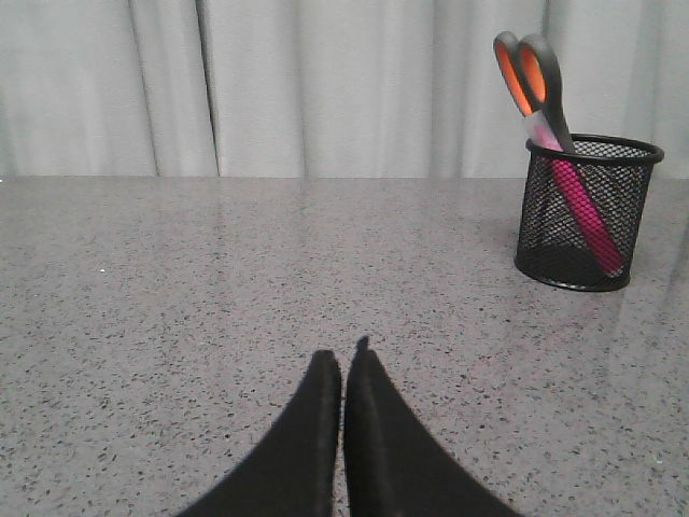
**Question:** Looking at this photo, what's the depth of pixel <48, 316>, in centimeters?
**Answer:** About 33 cm.

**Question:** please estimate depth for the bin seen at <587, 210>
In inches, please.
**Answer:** The camera is 14 in from the bin seen at <587, 210>.

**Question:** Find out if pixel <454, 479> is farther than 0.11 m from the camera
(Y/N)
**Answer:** N

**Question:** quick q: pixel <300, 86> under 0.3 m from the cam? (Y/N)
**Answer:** N

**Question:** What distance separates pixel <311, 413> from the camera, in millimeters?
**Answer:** Depth: 85 mm.

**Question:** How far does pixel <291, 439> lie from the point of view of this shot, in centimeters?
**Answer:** It's 8 cm away.

